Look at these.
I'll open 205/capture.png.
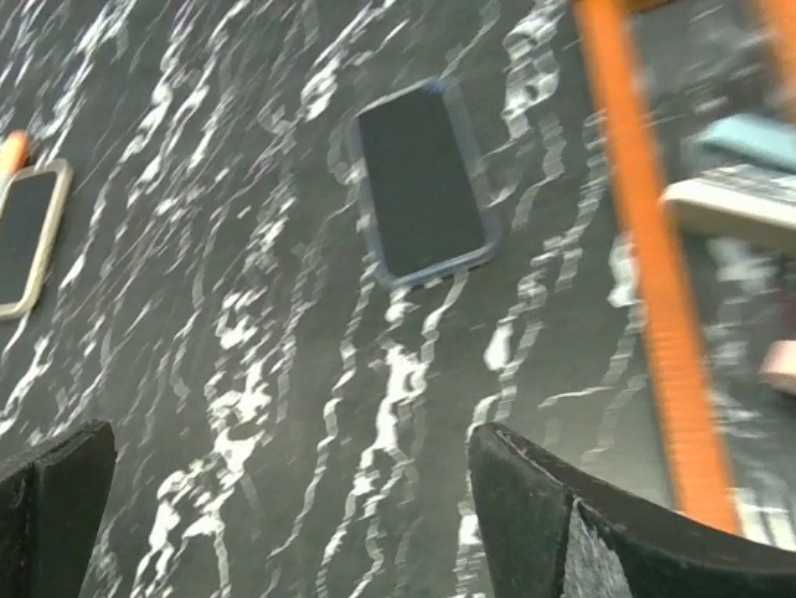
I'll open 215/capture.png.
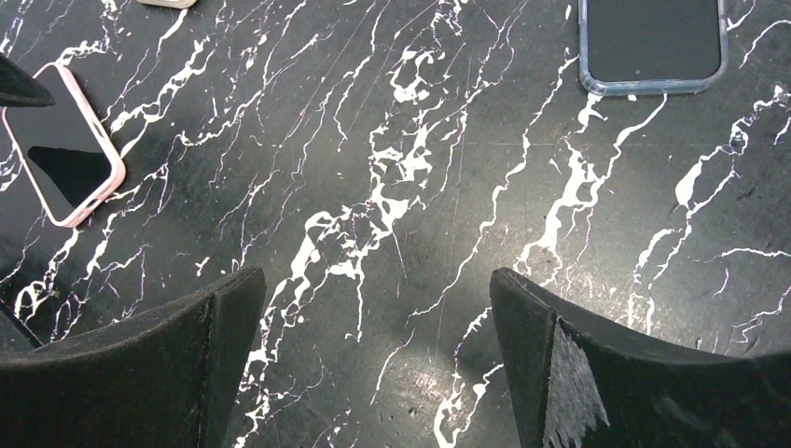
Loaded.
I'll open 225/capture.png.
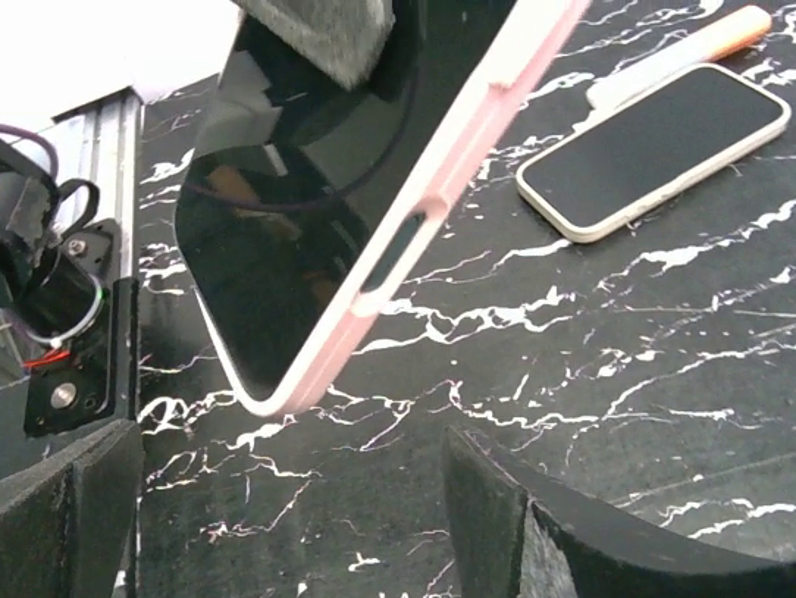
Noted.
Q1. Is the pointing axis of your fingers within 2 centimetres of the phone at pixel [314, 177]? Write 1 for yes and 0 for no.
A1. 0

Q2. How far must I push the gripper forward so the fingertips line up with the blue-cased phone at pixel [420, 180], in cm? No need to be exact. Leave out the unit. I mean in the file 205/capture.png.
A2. 27

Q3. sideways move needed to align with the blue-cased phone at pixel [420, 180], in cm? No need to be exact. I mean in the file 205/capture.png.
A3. 8 right

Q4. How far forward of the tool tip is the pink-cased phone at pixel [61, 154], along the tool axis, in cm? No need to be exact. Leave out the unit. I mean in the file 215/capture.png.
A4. 19

